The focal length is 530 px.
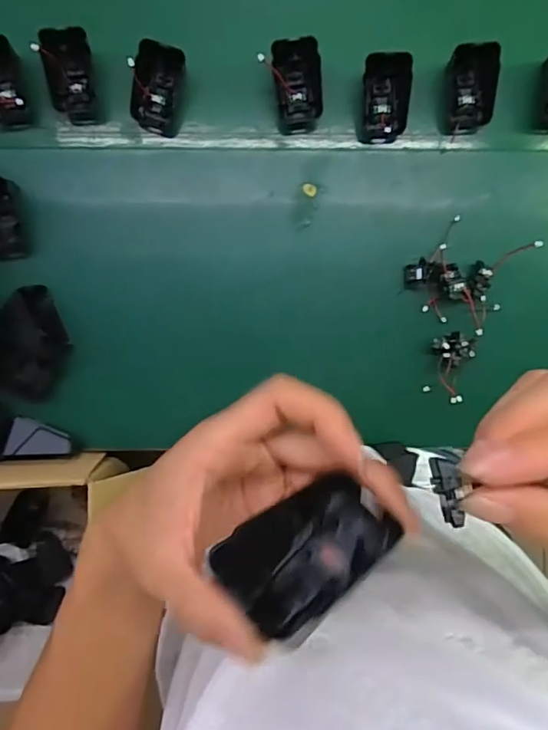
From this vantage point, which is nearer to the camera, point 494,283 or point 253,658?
point 253,658

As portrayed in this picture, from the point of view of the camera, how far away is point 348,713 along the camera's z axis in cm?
23.0

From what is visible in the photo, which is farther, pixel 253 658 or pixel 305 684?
pixel 305 684

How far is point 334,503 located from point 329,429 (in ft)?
0.130

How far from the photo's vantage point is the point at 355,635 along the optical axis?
10.02 inches

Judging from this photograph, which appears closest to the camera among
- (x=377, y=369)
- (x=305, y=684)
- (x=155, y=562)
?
(x=155, y=562)

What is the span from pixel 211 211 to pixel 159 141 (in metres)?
0.087

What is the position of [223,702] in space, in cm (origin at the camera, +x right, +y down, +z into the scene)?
(-2.4, 16.3, 25.7)

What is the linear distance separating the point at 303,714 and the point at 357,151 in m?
0.468

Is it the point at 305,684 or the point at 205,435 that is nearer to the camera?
the point at 205,435

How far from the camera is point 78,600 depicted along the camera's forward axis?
27.4 cm

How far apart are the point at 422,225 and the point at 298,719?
435 mm

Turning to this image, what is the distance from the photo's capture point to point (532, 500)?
0.177m

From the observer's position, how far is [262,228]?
1.714 feet

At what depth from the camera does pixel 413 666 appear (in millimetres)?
237

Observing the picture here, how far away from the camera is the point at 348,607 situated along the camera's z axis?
0.874 ft

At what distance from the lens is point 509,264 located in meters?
0.519

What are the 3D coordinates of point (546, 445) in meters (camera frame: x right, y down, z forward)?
(0.085, 0.025, 0.165)

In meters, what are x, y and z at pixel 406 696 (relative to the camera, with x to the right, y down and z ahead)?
(0.057, 0.142, 0.228)

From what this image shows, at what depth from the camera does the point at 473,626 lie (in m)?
0.254

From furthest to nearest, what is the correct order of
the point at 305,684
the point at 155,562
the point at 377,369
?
the point at 377,369 > the point at 305,684 > the point at 155,562

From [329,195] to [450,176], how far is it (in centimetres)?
11.9

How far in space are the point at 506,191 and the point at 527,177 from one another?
0.079 feet
